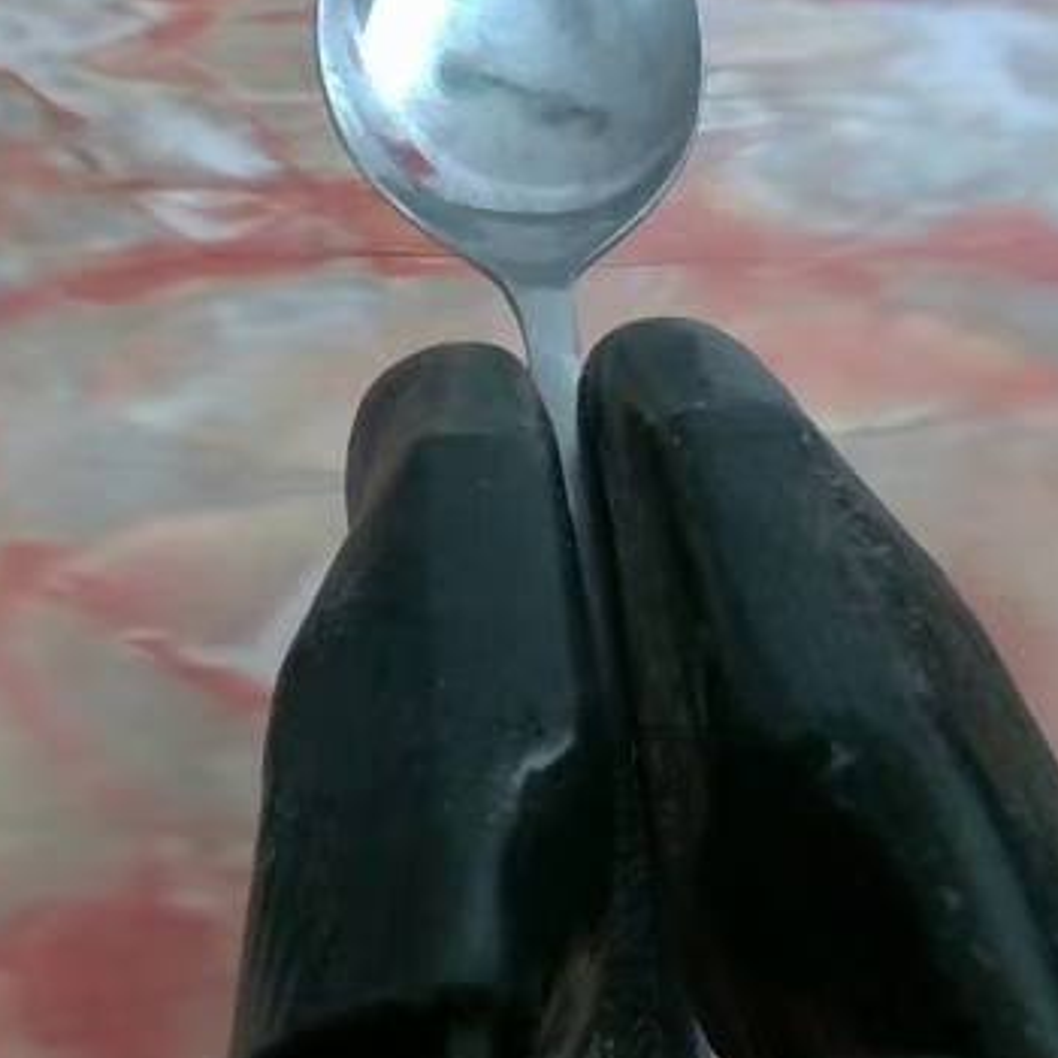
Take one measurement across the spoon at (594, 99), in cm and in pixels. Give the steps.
True size ≈ 3.4 cm
Opposite edges: (409, 219), (699, 33)
Size in the image = √((699 - 409)² + (219 - 33)²) = 345 px
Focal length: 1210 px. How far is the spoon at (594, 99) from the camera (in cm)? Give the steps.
Distance = focal length · true size / size in the image = 1210 · 3.4 / 345 = 11.9 cm
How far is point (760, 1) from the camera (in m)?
0.466
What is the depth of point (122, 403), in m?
0.252
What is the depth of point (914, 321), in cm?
27.1
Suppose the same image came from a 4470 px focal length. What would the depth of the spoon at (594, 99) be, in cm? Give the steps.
Distance = focal length · true size / size in the image = 4470 · 3.4 / 345 = 44.1 cm
